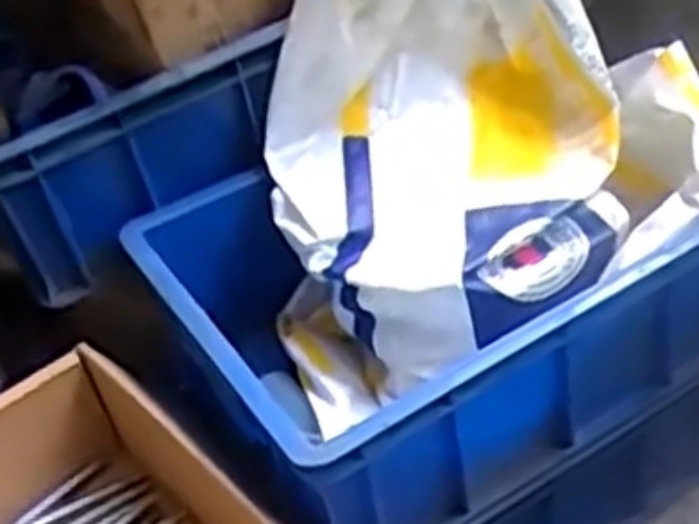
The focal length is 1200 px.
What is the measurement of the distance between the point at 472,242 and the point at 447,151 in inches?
3.54

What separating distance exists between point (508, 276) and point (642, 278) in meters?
0.094

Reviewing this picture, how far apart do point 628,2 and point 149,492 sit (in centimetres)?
76.2

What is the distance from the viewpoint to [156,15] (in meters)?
0.838

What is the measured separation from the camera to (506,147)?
2.995 ft

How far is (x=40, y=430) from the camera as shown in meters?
0.883

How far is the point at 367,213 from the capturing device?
88.7 cm

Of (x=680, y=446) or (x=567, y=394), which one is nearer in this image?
(x=567, y=394)

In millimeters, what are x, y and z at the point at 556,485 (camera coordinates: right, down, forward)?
(151, 163, 861)

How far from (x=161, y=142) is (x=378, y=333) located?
0.677 ft

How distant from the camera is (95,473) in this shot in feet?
3.041

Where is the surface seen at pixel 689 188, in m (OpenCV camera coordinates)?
(0.234, -0.051, 0.810)

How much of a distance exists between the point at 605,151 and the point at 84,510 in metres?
0.464

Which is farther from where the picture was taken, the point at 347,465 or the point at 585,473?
the point at 585,473

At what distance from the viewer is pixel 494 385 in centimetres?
76.3

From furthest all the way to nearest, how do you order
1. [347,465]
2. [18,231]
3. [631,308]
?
[18,231], [631,308], [347,465]

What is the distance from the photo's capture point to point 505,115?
3.183 feet

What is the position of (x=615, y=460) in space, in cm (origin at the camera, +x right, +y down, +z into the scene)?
(20.2, 15.1, 89.4)

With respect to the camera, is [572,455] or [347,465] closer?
[347,465]

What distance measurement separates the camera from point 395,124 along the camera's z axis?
938mm

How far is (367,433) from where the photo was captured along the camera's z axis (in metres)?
0.723

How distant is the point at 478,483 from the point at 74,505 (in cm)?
30.7

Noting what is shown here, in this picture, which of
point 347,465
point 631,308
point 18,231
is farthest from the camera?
point 18,231
